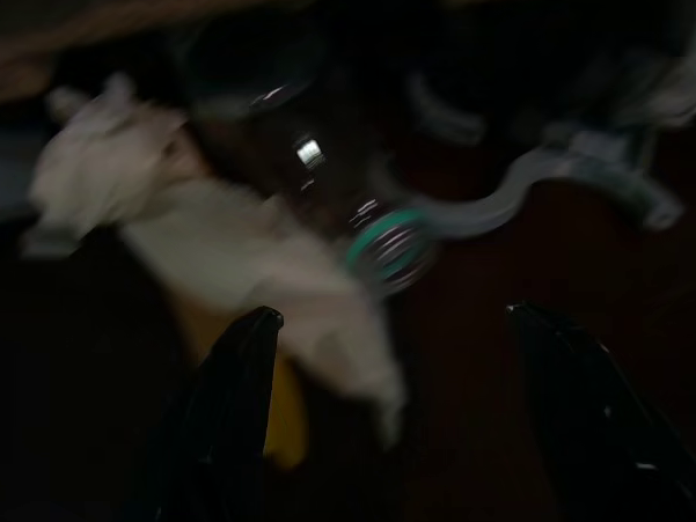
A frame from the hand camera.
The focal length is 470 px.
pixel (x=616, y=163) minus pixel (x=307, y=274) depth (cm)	4.5
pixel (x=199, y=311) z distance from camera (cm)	20.3
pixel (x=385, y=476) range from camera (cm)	17.3
